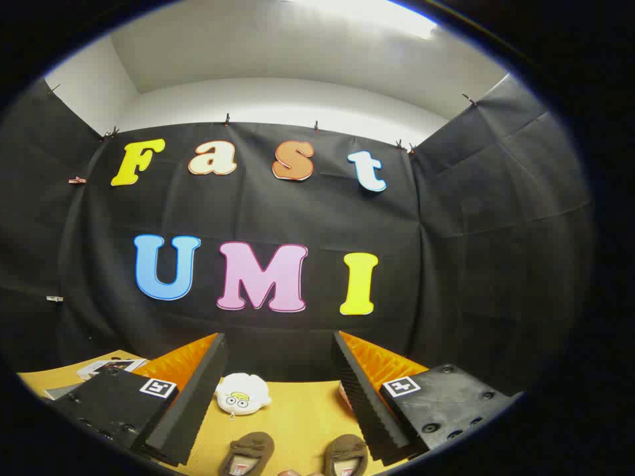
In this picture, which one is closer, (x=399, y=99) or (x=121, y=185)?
(x=121, y=185)

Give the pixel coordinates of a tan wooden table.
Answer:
(304, 413)

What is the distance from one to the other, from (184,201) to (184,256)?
0.29 metres

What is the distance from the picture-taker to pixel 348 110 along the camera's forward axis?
1.49 metres

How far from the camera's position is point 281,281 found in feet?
2.83

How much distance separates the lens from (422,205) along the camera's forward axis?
1261mm

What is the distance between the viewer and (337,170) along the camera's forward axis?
1.12 meters

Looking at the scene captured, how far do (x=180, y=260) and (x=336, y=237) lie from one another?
2.290ft

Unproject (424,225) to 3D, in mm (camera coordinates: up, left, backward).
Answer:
(94, -654, -1211)

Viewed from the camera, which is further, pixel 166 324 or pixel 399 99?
pixel 399 99

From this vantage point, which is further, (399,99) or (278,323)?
(399,99)

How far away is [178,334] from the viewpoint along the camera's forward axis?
681 mm

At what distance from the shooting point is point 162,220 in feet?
2.58

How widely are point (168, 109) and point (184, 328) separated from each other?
176.5 centimetres

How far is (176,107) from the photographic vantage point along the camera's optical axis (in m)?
1.12

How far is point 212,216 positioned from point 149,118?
1.26m

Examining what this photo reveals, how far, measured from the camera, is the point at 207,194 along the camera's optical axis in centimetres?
87.6

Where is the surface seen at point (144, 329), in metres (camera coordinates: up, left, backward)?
(-0.460, 0.734, -0.638)
